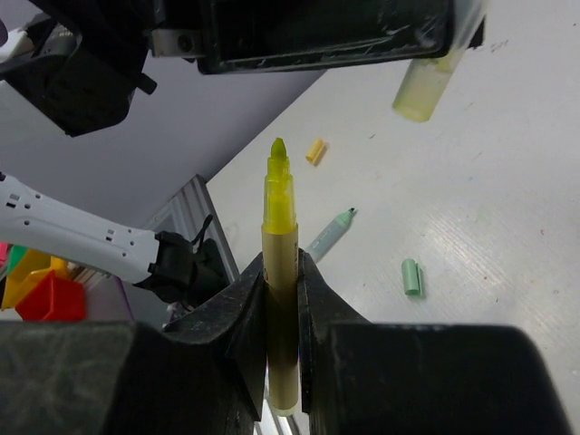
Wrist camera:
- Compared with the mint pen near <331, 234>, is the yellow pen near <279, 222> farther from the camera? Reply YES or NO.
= NO
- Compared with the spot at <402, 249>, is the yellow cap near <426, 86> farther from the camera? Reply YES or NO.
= NO
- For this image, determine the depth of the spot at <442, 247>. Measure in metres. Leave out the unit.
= 0.428
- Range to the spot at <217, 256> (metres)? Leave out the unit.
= 0.628
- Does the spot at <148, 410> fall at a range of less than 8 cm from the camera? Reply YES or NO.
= YES
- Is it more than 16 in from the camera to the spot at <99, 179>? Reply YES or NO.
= YES
